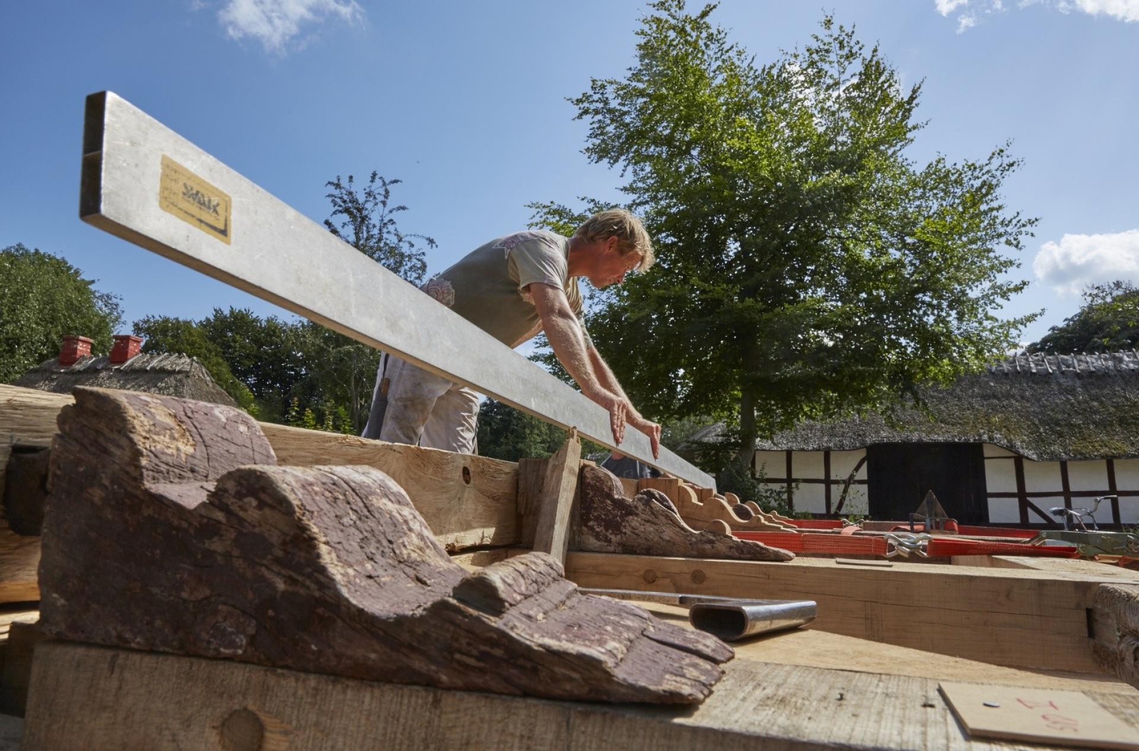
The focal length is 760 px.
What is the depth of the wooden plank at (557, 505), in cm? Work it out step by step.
Endpoints: (571, 428), (551, 556)
True size: about 31.9 cm
Apparent size = sqrt((571 - 551)^2 + (556 - 428)^2) = 130 px
Distance from the camera = focal length * true size / apparent size = 760 * 31.9 / 130 = 186.5 cm
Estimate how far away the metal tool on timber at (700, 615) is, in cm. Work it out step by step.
Endpoints: (582, 592), (816, 605)
True size: about 38.7 cm
Apparent size = sqrt((816 - 582)^2 + (605 - 592)^2) = 234 px
Distance from the camera = focal length * true size / apparent size = 760 * 38.7 / 234 = 125.7 cm
